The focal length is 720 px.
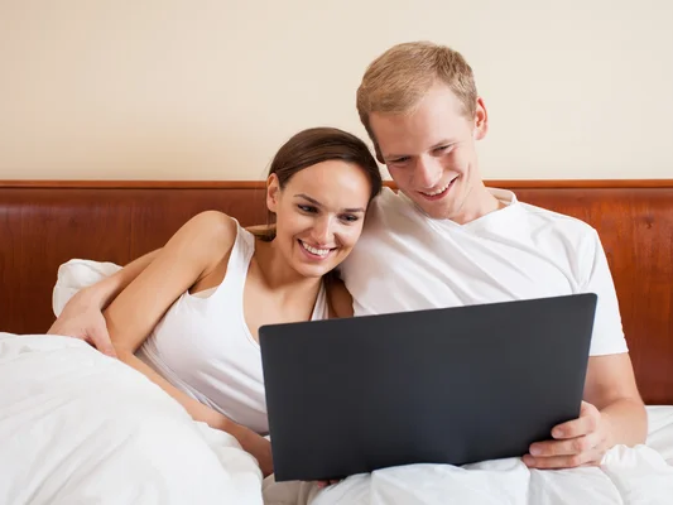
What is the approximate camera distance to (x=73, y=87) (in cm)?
197

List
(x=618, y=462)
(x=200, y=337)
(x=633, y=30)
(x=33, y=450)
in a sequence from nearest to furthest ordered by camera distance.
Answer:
1. (x=33, y=450)
2. (x=618, y=462)
3. (x=200, y=337)
4. (x=633, y=30)

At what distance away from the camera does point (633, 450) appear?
1.18 meters

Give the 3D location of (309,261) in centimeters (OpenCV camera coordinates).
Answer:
(-5, 2, 139)

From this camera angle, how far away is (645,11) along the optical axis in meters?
1.92

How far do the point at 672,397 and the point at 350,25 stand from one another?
128cm

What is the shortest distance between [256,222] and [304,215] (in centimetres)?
50

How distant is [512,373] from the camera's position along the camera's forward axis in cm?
103

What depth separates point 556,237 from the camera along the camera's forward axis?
148 cm

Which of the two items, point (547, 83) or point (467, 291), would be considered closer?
point (467, 291)

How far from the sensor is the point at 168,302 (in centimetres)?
143

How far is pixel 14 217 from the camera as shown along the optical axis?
6.04 feet

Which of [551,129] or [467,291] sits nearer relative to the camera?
[467,291]

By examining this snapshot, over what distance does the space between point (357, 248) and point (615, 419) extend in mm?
601

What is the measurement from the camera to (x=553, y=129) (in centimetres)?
194

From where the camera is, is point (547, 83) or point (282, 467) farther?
point (547, 83)

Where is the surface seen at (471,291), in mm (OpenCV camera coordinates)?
(271, 77, 1432)

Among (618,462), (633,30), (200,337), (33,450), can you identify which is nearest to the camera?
(33,450)

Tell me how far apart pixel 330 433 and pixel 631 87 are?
139 cm

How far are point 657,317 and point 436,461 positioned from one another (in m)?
0.96

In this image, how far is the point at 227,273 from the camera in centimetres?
145

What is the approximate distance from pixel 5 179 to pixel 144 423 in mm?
1215

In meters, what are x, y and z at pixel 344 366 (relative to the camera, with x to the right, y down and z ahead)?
(0.01, 0.16, 1.00)
